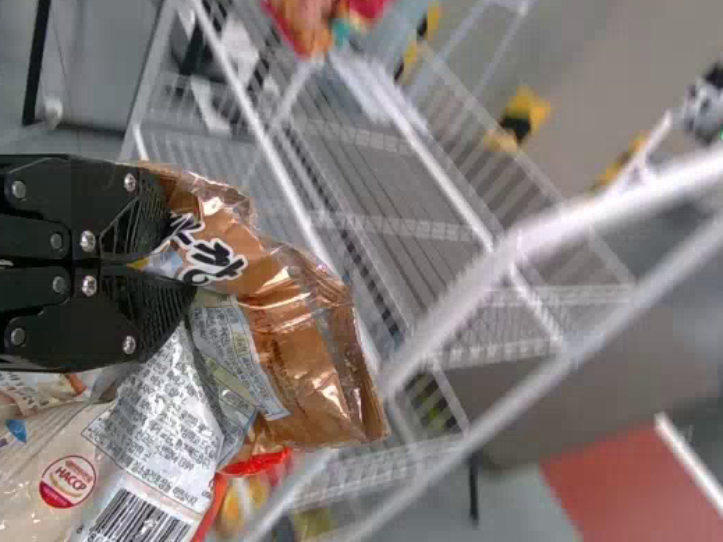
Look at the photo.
Question: Could you estimate how far the surface at (x=713, y=20) is from the camera?
Options: 3.45 m | 1.80 m
Answer: 1.80 m

Question: Estimate how far from the lens the surface at (x=52, y=49) is.
Options: 1.11 m | 2.07 m | 3.85 m | 0.60 m
Answer: 2.07 m

Question: Which of the surface at (x=446, y=325) and the surface at (x=431, y=24) is the camera farther from?
Options: the surface at (x=446, y=325) | the surface at (x=431, y=24)
Answer: the surface at (x=431, y=24)

Question: What is the distance between the surface at (x=52, y=49) and the surface at (x=446, y=325), measured point to point?
Options: 1.21 m | 2.29 m | 4.32 m | 8.16 m
Answer: 2.29 m

Question: Camera-to-surface at (x=567, y=84) range?
Options: 0.96 m | 0.52 m | 1.75 m | 3.22 m
Answer: 1.75 m

Question: Find the distance between the surface at (x=641, y=290) and the camera.
Options: 1.19 m | 1.84 m | 0.77 m | 0.49 m
Answer: 0.49 m

Question: Does the surface at (x=110, y=53) sit beyond the 1 m mark from the camera?
Options: No | Yes
Answer: Yes

